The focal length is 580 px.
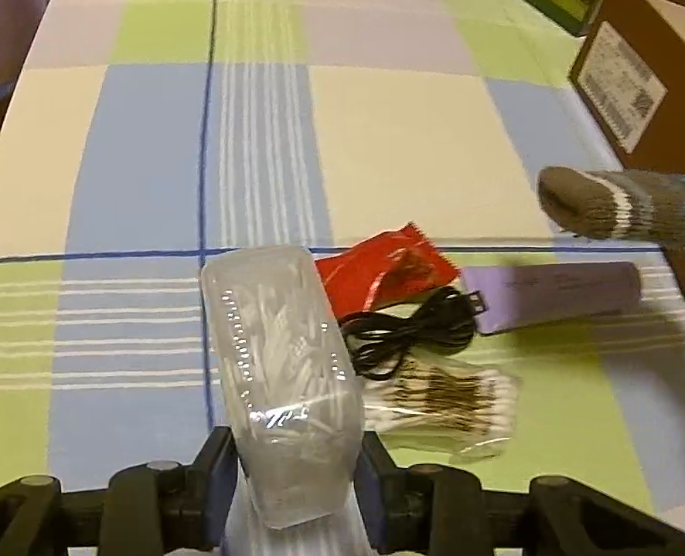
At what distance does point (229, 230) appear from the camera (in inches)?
12.19

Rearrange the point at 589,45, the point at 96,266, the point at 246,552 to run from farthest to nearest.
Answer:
the point at 589,45, the point at 96,266, the point at 246,552

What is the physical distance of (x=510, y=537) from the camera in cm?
9.4

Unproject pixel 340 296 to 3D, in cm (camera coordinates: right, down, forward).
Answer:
(-0.1, 0.9, 28.6)

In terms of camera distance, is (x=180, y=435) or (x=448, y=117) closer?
(x=180, y=435)

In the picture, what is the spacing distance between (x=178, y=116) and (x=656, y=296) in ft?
1.106

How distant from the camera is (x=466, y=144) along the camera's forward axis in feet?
1.286

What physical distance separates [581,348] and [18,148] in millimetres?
360

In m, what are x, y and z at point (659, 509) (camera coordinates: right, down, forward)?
(0.173, 0.121, 0.258)

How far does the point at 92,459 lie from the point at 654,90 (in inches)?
16.88

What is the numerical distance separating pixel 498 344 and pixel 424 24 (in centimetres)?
31.8

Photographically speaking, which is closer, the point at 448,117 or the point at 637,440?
the point at 637,440

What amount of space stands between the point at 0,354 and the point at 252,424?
0.606 feet

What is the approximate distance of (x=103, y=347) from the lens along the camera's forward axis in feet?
0.843

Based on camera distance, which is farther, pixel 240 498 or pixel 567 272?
pixel 567 272

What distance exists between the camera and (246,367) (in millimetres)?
133

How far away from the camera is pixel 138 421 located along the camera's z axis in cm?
24.0

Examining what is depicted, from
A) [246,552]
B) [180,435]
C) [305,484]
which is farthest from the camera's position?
[180,435]

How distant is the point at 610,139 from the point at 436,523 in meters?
0.431

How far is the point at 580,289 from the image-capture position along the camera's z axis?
31.1cm

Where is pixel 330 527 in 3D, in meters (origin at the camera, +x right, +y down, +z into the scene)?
(-0.004, 0.106, 0.229)

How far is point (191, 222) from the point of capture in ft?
1.011

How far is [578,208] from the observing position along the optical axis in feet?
0.661
